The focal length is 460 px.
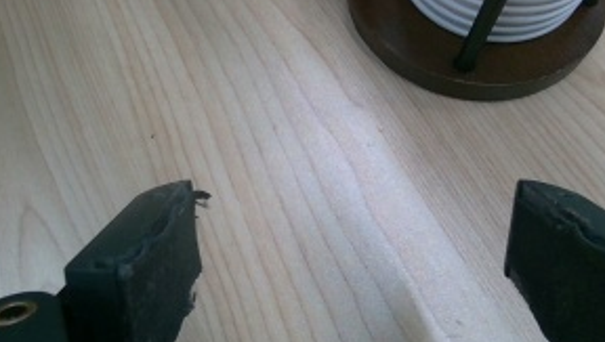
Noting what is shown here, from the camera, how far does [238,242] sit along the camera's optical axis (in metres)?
0.158

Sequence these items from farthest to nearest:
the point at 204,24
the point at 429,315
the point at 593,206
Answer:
the point at 204,24 → the point at 429,315 → the point at 593,206

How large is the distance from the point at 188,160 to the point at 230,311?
58mm

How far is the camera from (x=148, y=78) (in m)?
0.188

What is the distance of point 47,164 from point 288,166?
0.298 ft

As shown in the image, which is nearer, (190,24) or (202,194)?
(202,194)

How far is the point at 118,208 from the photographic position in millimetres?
165

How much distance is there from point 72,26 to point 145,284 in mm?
169

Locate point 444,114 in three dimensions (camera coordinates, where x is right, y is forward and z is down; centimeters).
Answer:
(5.5, 17.6, -2.2)

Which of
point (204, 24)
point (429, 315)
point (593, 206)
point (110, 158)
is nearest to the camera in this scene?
point (593, 206)

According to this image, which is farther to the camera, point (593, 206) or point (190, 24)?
point (190, 24)

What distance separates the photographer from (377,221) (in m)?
0.159

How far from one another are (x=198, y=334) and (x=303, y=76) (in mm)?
105

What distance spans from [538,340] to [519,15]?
112 mm

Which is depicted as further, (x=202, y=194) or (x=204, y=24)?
(x=204, y=24)

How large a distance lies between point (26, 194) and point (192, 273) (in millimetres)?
107

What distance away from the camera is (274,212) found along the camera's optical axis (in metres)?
0.162

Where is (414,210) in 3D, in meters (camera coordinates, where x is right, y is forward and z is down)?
(0.040, 0.160, 0.014)

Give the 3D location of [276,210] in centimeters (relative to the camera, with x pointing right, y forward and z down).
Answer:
(-0.9, 16.2, 1.4)

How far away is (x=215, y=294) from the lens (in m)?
0.151

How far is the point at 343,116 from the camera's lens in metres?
0.178

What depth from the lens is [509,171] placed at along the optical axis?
166 millimetres

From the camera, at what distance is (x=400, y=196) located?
163 mm
